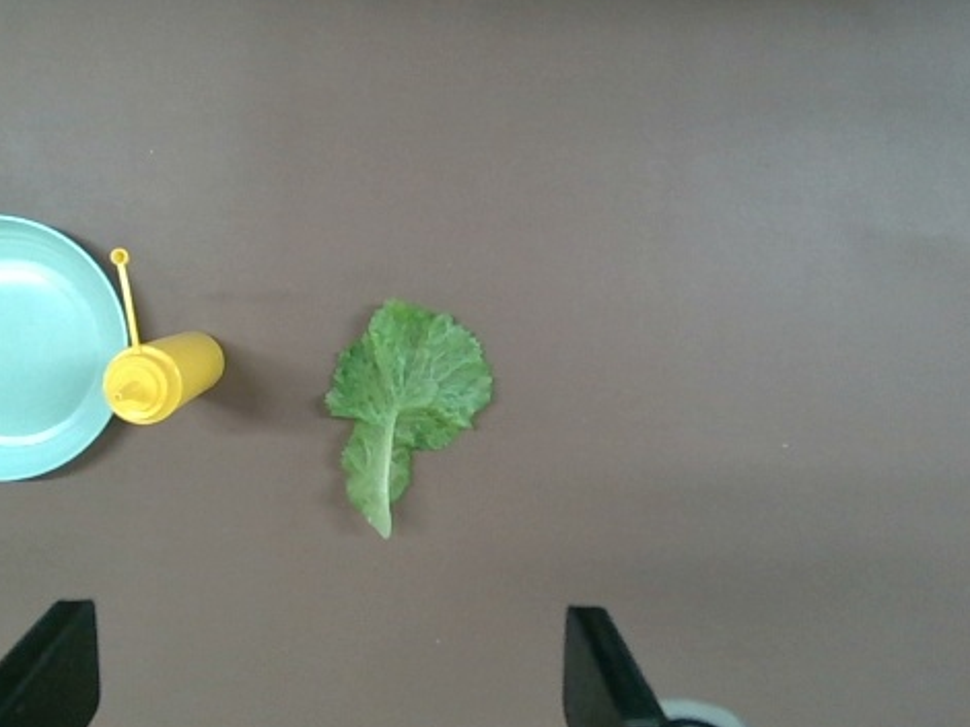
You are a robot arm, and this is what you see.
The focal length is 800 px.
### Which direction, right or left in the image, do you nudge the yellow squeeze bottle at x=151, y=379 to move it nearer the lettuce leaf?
right

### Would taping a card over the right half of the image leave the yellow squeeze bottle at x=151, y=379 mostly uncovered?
yes

